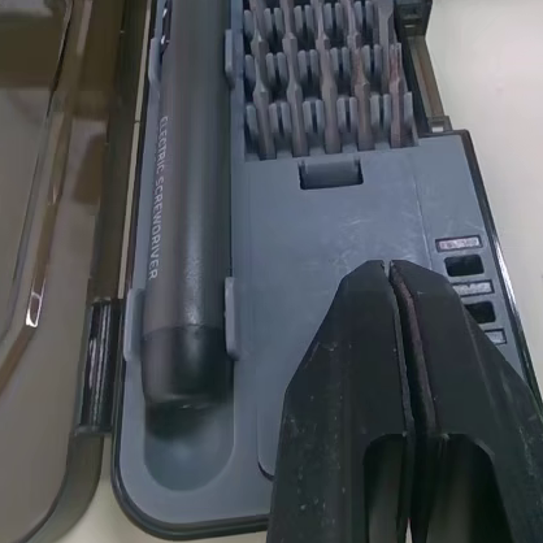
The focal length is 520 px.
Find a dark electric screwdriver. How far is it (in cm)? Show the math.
Position in the image: (189, 185)
Edges: (159, 169), (228, 169)
Apparent size = 228 - 159 = 69 px
Actual size: about 1.4 cm
Distance = focal length * actual size / apparent size = 520 * 1.4 / 69 = 10.6 cm
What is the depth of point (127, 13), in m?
0.147
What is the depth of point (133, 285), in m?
0.100
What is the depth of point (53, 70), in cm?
13.9
